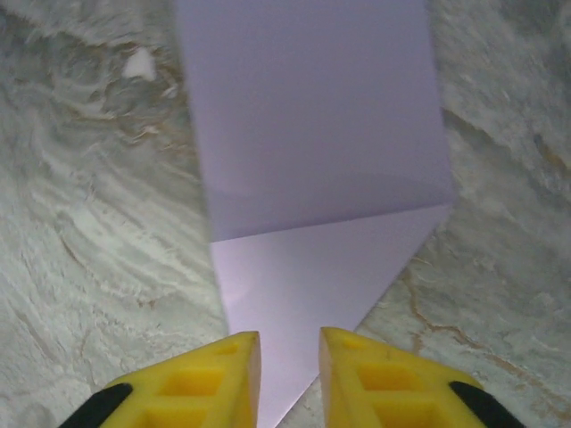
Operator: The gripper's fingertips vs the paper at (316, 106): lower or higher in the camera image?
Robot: lower
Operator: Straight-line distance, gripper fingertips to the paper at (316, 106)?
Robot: 104 mm
